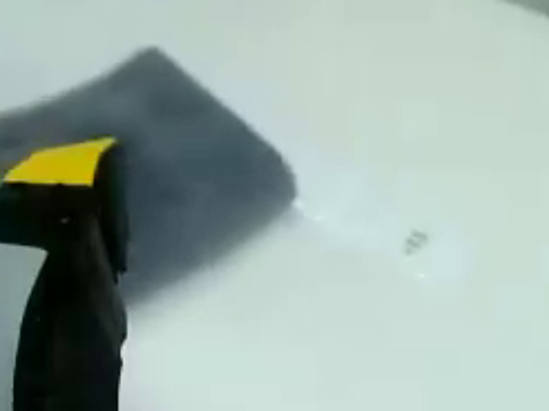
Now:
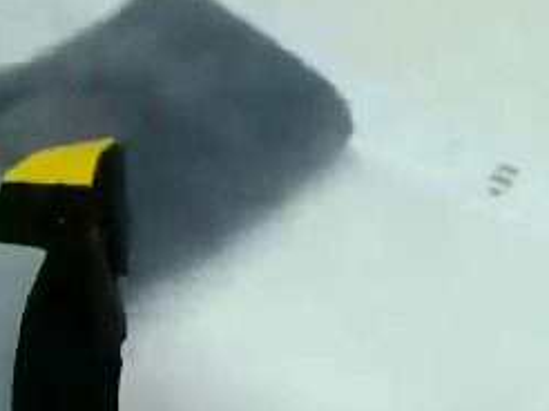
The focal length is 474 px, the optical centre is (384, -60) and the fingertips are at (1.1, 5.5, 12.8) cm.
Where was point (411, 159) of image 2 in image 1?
[345, 222]
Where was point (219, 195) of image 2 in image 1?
[187, 235]
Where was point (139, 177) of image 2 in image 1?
[134, 188]
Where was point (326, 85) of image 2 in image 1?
[276, 155]
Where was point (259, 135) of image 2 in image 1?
[219, 189]
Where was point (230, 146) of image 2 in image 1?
[195, 195]
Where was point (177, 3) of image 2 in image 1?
[156, 71]
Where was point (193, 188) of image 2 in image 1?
[169, 229]
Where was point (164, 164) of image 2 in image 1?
[146, 207]
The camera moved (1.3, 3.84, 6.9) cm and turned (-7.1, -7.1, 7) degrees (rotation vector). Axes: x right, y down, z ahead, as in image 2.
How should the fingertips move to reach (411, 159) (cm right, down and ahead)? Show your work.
In image 1: (345, 222)
Lens distortion: too large to triangulate
Depth by eye: about 26.8 cm
Right of the camera: about 1.7 cm
Down from the camera: about 13.4 cm
From the fingertips = (right, down, depth) - fingertips = (1.7, 13.4, 26.8) - (1.1, 5.5, 12.8) = (0.6, 7.9, 14.0) cm
Between the fingers? no
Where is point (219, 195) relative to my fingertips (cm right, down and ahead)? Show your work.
In image 1: (187, 235)
Lens distortion: too large to triangulate
Depth by eye: about 19.5 cm
Right of the camera: about -8.0 cm
Down from the camera: about 12.3 cm
From the fingertips = (right, down, depth) - fingertips = (-8.0, 12.3, 19.5) - (1.1, 5.5, 12.8) = (-9.1, 6.8, 6.7) cm
Between the fingers? no
